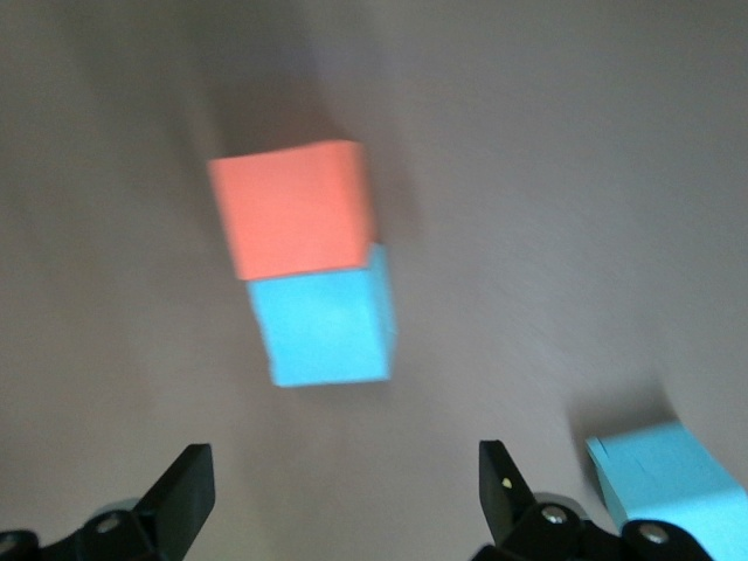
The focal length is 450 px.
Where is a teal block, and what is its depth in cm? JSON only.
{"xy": [329, 330], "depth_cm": 22.6}
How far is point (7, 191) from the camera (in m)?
0.280
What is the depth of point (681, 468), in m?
0.249
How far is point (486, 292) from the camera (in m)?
0.272
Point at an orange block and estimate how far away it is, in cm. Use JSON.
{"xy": [295, 207], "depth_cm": 21.2}
